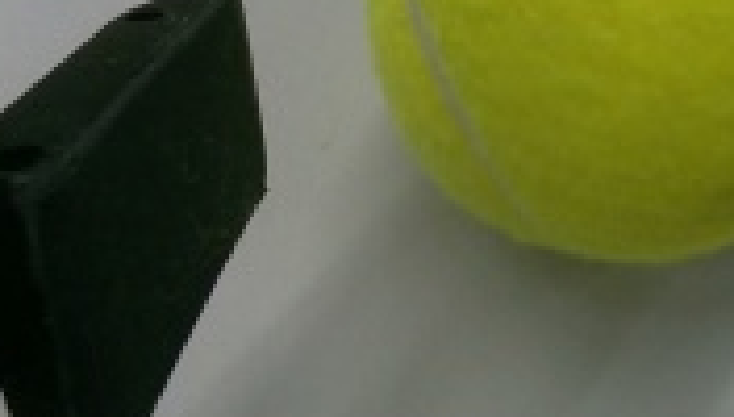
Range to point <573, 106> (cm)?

Approx. 9.0 centimeters

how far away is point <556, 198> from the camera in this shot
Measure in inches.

Approx. 3.9 inches

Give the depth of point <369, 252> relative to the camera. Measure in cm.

Approx. 13.8 centimeters

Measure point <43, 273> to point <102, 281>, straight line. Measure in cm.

Approx. 0.6 centimeters

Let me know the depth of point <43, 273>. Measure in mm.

Approx. 74 millimeters

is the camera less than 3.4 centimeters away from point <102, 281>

Nope

